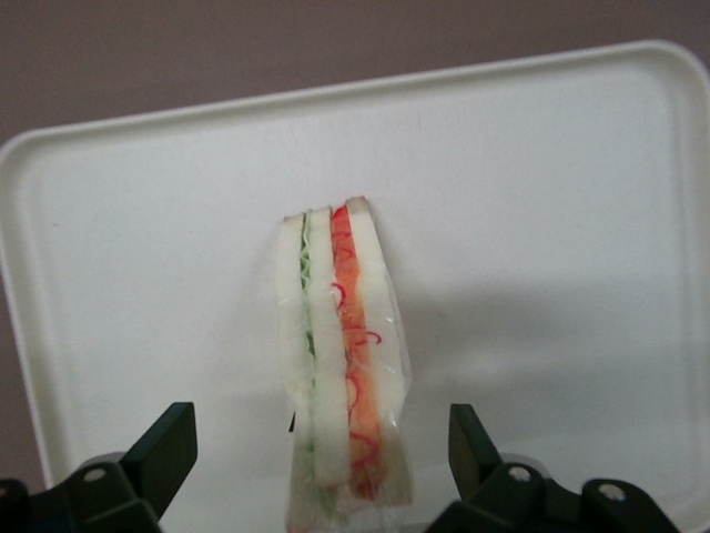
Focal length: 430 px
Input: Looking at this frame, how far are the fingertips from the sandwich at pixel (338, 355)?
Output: about 0.021 metres
